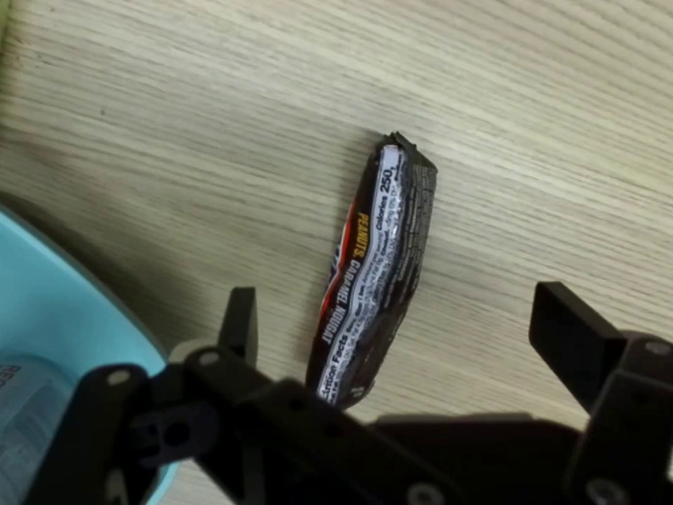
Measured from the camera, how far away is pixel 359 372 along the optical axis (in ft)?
0.72

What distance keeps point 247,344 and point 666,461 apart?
8.6 cm

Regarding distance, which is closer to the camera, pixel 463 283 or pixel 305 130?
pixel 305 130

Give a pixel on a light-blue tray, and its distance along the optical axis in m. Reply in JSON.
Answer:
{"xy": [34, 266], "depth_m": 0.213}

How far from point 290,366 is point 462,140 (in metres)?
0.13

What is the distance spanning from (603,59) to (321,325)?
0.16 metres

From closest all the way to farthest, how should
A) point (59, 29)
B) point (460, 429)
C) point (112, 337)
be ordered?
1. point (460, 429)
2. point (59, 29)
3. point (112, 337)

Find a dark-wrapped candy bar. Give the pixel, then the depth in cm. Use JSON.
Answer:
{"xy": [371, 280], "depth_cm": 20.4}

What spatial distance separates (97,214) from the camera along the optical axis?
21.2 cm

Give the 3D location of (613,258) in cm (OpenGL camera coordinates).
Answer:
(12.4, -0.3, -24.1)

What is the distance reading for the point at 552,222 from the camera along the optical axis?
0.767ft

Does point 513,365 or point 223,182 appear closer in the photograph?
point 223,182

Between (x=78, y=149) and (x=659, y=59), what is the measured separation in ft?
0.79

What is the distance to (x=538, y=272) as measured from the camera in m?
0.24

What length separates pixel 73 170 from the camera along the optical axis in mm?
206

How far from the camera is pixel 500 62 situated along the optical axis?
0.21m

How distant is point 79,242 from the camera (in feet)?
0.70

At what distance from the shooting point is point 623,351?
0.422ft

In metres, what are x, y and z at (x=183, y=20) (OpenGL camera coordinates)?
(-0.060, 0.091, -0.197)
